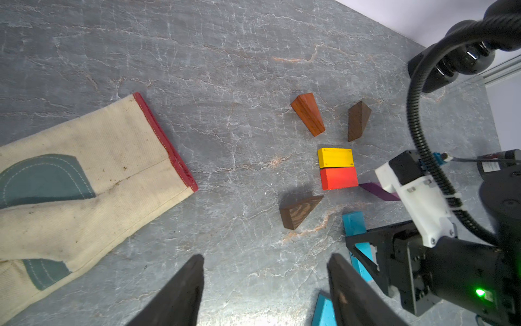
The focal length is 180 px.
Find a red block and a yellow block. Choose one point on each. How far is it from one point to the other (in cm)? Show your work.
Red block: at (339, 178), depth: about 28.6 cm
Yellow block: at (333, 157), depth: about 29.2 cm
Offset across the image: about 3.0 cm
Depth offset = 29.2 - 28.6 = 0.6 cm
Total distance = sqrt(offset across the image^2 + depth offset^2) = sqrt(3.0^2 + 0.6^2) = 3.1 cm
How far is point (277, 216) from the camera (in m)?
0.255
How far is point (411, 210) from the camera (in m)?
0.179
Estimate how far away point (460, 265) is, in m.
0.149
